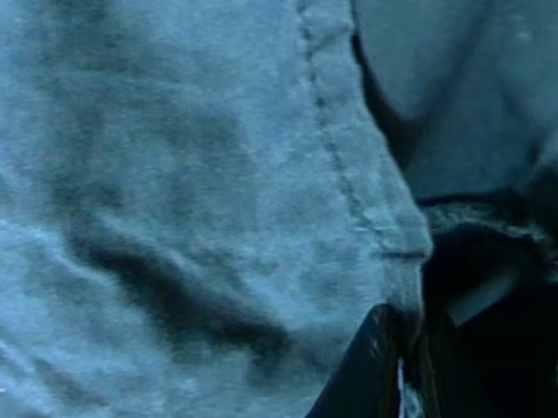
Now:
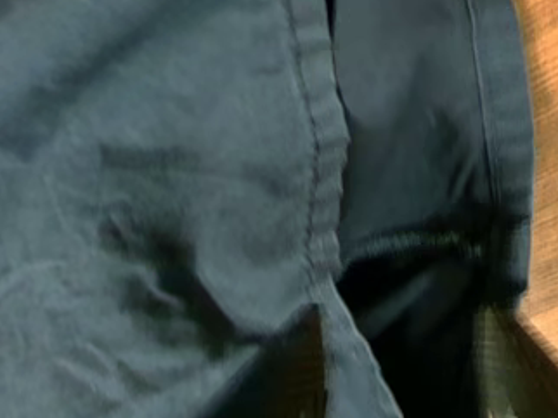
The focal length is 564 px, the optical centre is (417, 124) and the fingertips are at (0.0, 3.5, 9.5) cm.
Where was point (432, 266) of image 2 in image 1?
[507, 267]
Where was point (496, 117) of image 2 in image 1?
out of view
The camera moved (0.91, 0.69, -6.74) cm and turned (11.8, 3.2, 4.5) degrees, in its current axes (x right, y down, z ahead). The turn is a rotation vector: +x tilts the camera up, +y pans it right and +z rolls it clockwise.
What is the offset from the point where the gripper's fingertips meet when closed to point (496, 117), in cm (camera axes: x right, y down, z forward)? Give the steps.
Match in image 1: out of view, so can't triangulate
Depth: about 15.0 cm
Right of the camera = (x - centre x) * depth / focal length = (496 - 417) * 15.0 / 564 = 2.1 cm
Down from the camera = (y - centre y) * depth / focal length = (117 - 124) * 15.0 / 564 = -0.2 cm
Offset = (right, down, depth) - fingertips = (2.1, -0.2, 15.0) - (0.0, 3.5, 9.5) = (2.1, -3.7, 5.5) cm
If I closed now, would that point be between the fingertips? no
